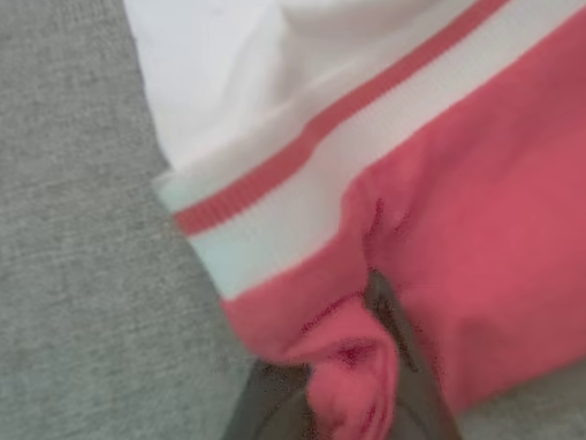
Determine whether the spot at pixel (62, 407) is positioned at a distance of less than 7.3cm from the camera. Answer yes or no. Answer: No.
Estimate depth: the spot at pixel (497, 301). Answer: 8.5cm.
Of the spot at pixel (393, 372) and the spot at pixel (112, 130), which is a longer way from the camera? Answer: The spot at pixel (112, 130).
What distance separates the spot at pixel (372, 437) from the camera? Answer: 7.2cm.
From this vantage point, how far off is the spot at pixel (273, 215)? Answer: 8.4cm.
